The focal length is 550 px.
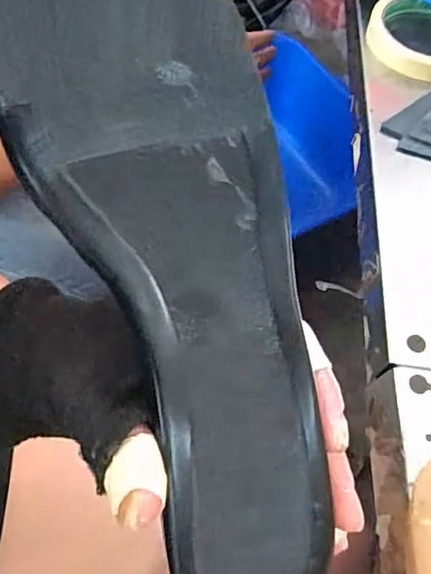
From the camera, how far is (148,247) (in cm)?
17.9

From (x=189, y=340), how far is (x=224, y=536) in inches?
2.39

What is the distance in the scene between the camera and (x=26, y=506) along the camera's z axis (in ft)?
1.143

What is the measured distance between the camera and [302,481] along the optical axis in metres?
0.183

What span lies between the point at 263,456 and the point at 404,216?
0.216 metres

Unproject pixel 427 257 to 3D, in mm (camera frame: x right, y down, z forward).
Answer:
(127, -18, 326)

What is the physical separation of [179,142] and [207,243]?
3.5cm

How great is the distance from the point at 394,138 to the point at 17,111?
0.278 metres

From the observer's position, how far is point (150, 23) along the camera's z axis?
0.164m

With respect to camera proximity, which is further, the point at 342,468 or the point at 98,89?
the point at 342,468

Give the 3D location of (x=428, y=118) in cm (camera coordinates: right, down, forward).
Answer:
(14.6, -11.6, 36.4)

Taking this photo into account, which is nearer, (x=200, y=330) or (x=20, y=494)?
(x=200, y=330)

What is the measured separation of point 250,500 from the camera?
0.589 feet

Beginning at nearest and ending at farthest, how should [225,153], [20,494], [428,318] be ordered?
[225,153]
[428,318]
[20,494]

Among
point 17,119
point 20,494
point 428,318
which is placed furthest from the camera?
point 20,494

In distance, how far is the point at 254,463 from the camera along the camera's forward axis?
0.178 m

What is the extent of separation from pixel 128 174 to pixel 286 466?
10.6 cm

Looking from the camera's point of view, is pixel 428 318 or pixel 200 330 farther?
pixel 428 318

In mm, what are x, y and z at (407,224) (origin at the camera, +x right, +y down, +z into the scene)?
(119, -40, 337)

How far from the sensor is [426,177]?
0.351 metres

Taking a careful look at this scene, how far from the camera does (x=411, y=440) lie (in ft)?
0.893

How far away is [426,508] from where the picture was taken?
258 millimetres

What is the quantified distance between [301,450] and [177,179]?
0.316 ft
